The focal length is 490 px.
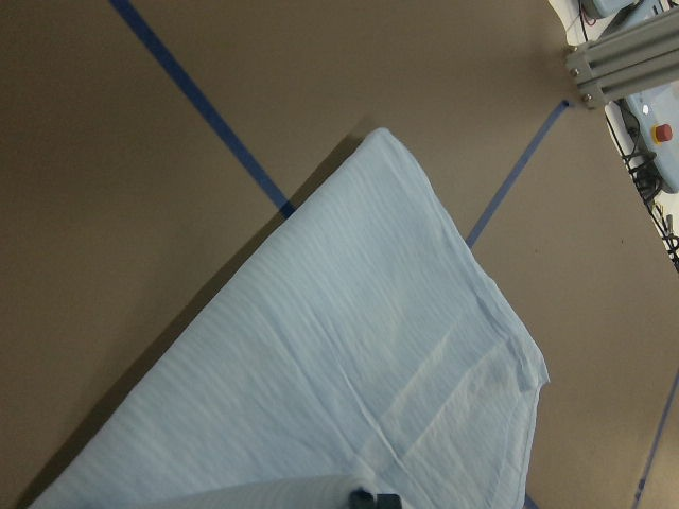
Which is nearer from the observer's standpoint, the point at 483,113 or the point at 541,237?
the point at 483,113

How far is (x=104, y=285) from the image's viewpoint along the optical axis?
26.9 cm

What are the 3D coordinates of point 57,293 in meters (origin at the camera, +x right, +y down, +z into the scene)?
(-0.146, 0.019, 0.256)

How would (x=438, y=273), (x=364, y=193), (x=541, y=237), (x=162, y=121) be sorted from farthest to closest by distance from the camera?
1. (x=541, y=237)
2. (x=438, y=273)
3. (x=364, y=193)
4. (x=162, y=121)

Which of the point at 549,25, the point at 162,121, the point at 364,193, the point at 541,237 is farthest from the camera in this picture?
the point at 549,25

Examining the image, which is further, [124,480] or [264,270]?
[264,270]

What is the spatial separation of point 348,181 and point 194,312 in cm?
14.5

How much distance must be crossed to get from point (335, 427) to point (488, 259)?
21.2 cm

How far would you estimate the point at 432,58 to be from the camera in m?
0.43

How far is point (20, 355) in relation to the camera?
0.801 ft

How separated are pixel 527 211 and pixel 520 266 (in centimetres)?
5.7

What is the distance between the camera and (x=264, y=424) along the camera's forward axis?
31.5cm

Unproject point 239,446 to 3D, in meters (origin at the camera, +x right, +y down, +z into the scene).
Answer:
(-0.062, 0.117, 0.304)

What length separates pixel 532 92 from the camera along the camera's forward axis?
0.51 meters

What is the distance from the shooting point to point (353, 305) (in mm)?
356

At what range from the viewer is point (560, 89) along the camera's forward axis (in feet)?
1.77

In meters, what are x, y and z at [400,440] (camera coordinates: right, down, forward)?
(0.046, 0.139, 0.374)

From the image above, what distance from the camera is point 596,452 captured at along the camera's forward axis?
53.5 centimetres

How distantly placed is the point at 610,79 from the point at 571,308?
0.25 m

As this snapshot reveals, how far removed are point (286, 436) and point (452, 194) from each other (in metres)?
0.24

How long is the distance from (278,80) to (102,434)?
244 mm

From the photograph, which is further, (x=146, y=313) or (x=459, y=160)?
(x=459, y=160)

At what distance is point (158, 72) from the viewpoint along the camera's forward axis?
293 millimetres
